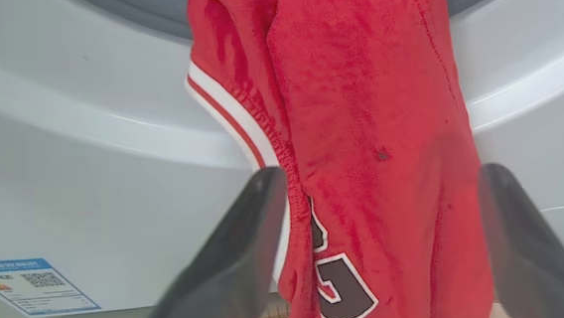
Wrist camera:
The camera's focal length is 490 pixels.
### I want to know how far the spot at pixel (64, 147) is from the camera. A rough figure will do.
0.33 meters

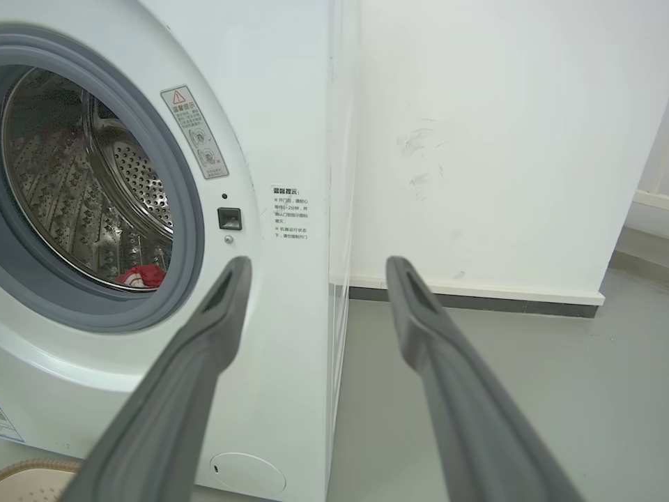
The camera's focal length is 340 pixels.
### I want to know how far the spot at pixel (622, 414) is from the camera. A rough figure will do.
0.71 meters

